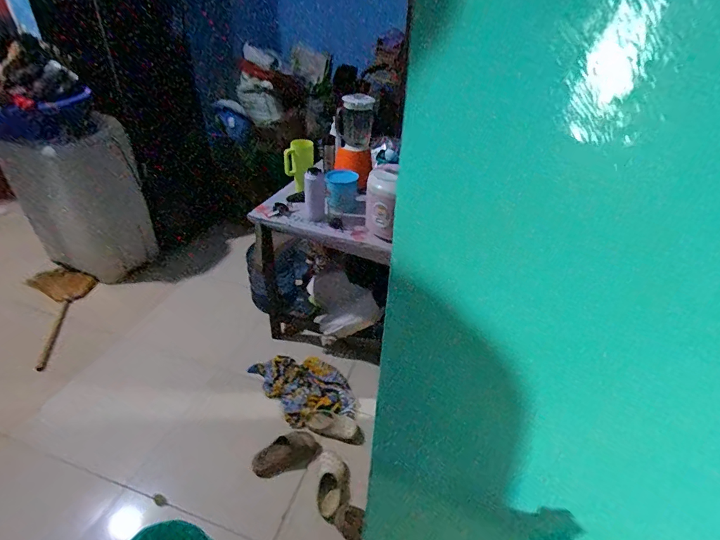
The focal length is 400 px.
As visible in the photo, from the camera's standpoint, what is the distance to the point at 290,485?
4.955 ft

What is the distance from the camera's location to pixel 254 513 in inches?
57.56

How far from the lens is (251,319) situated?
2.120 meters

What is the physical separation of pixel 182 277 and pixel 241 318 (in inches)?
18.22

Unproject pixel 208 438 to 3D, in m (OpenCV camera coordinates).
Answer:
(-0.694, 0.769, 1.845)

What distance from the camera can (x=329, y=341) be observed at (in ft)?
6.582

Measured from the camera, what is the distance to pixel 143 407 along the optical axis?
191.6 centimetres

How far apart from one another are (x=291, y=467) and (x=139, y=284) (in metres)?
1.535

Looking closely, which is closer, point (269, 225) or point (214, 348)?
point (269, 225)

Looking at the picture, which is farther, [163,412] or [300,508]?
[163,412]

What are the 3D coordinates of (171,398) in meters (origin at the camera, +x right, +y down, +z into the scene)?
(-0.906, 0.617, 1.941)

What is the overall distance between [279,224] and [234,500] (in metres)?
1.084

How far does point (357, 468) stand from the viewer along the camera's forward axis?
1.485 metres

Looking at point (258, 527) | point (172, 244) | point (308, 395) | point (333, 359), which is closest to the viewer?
point (258, 527)

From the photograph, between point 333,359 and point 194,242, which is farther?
point 194,242

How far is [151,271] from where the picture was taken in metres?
2.406

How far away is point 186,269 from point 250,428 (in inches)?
39.57

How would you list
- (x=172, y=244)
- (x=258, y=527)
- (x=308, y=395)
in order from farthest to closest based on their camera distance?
(x=172, y=244), (x=308, y=395), (x=258, y=527)

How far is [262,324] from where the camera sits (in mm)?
2104

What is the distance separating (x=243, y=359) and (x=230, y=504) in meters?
0.717

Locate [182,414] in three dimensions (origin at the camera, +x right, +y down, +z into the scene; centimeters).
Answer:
(-83.2, 67.5, 189.1)

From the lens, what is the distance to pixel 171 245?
231.0cm

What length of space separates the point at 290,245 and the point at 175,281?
0.788m
